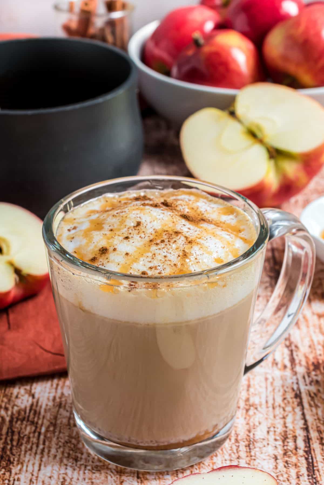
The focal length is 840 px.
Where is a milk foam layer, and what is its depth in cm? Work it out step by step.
Pixel: (162, 291)
Opposite edges: (50, 261), (261, 255)
Apparent span = sqrt((261 - 50)^2 + (261 - 255)^2) = 211 px
Physical span ≈ 7.9 cm
Distance = focal length * physical span / apparent span = 840 * 7.9 / 211 = 31.5 cm
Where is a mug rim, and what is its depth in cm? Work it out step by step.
Pixel: (153, 278)
Opposite edges: (42, 231), (267, 237)
Apparent span = sqrt((267 - 42)^2 + (237 - 231)^2) = 225 px
Physical span ≈ 8.3 cm
Distance = focal length * physical span / apparent span = 840 * 8.3 / 225 = 31.0 cm
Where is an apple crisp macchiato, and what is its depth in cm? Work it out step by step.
Pixel: (151, 320)
Opposite edges: (153, 446), (157, 190)
Apparent span = sqrt((157 - 153)^2 + (446 - 190)^2) = 256 px
Physical span ≈ 9.8 cm
Distance = focal length * physical span / apparent span = 840 * 9.8 / 256 = 32.2 cm
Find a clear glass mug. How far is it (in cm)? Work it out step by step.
Pixel: (169, 335)
Opposite edges: (87, 444), (266, 209)
Apparent span = sqrt((266 - 87)^2 + (444 - 209)^2) = 295 px
Physical span ≈ 11.6 cm
Distance = focal length * physical span / apparent span = 840 * 11.6 / 295 = 33.0 cm
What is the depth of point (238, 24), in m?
0.617
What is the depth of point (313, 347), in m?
0.418
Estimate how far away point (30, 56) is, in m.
0.560
